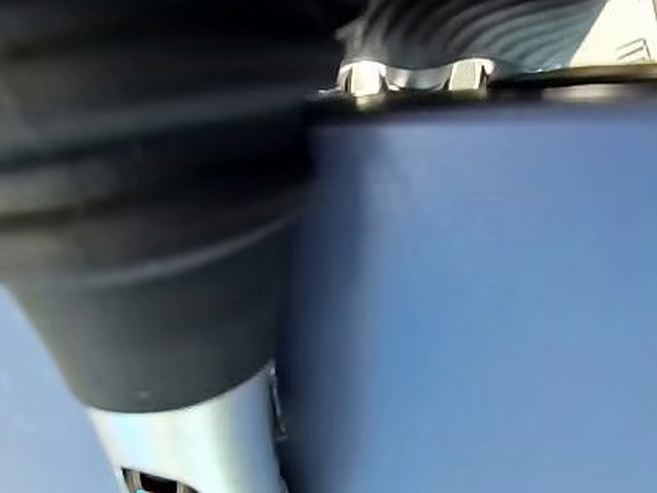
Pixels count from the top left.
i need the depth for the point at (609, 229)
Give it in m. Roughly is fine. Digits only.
0.06
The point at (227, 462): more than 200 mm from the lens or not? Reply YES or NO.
NO
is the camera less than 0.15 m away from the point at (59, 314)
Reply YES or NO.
YES
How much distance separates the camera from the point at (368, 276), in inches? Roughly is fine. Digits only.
3
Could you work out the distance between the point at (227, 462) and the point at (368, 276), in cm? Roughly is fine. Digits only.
4
